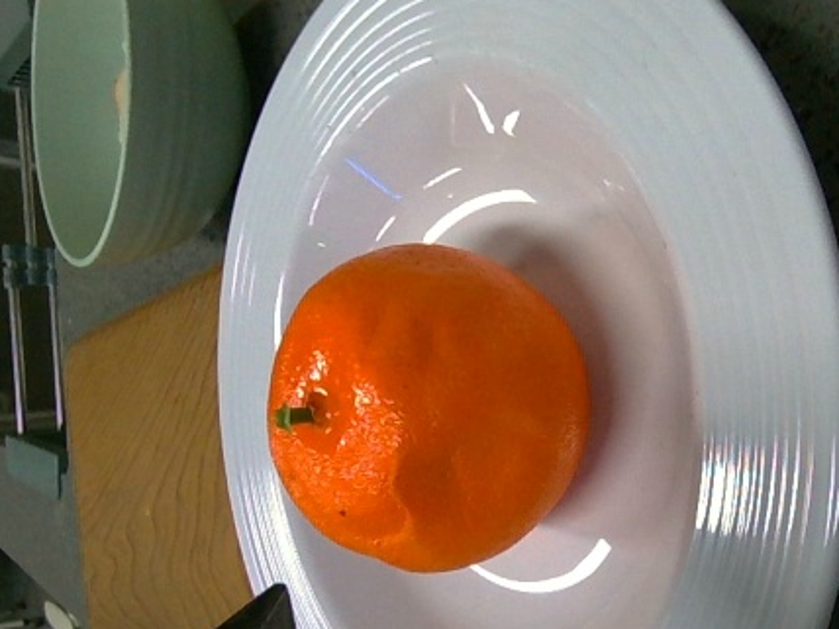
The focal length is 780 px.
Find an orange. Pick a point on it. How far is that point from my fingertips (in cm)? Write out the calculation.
Where the fingertips would meet: pixel (595, 606), depth ≈ 10.0 cm
Orange: pixel (430, 392), depth ≈ 14.9 cm
Forward = object depth - fingertip depth = 14.9 - 10.0 = 4.9 cm
Right of the fingertips ≈ -2.8 cm
Down from the fingertips ≈ -3.0 cm
Total distance = √(forward² + right² + down²) = √(4.9² + (-2.8)² + (-3.0)²) = 6.4 cm
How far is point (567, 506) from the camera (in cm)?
19.1
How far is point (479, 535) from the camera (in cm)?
16.2
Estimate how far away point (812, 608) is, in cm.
11.7
